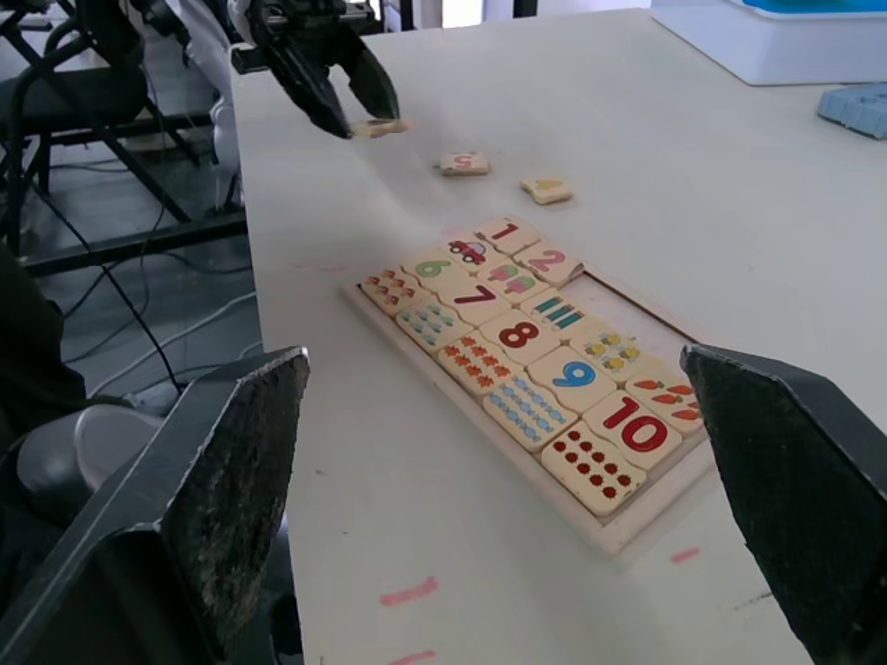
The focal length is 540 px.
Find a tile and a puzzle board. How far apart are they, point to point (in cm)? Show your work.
Tile: at (586, 463), depth ≈ 21.8 cm
Puzzle board: at (556, 360), depth ≈ 26.1 cm
Gap across the image ≈ 3.9 cm
Depth gap = 26.1 - 21.8 = 4.3 cm
Distance = sqrt(gap across the image^2 + depth gap^2) = sqrt(3.9^2 + 4.3^2) = 5.8 cm
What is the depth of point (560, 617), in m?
0.180
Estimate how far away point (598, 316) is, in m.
0.286
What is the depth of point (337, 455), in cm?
23.2
